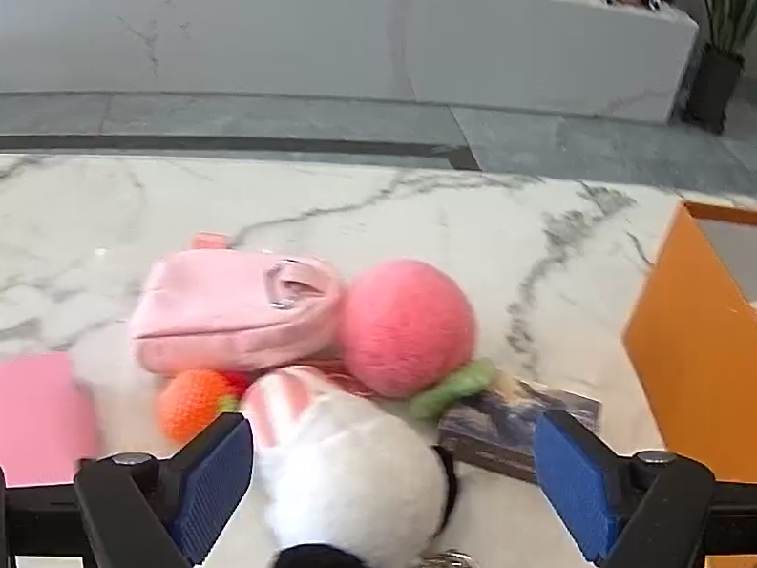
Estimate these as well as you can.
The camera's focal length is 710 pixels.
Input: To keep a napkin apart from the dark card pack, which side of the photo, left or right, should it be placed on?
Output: Left
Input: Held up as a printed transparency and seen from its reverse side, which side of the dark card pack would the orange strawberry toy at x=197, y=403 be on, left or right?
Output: Right
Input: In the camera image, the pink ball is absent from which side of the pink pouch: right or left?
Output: Left
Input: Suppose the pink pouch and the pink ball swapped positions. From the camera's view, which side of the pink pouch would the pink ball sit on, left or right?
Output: Left
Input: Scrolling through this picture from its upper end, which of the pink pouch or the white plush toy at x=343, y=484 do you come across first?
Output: The pink pouch
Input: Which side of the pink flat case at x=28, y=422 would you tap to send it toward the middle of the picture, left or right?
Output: Left
